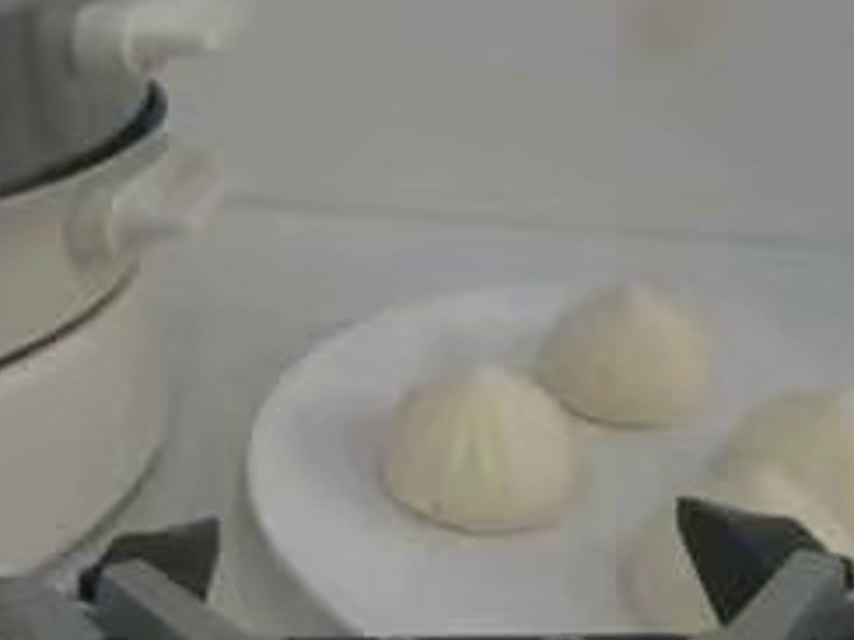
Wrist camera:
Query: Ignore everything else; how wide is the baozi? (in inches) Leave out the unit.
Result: 3.0
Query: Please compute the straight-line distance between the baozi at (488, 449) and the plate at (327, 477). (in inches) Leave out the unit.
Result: 2.6
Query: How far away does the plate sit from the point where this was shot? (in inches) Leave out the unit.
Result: 18.3
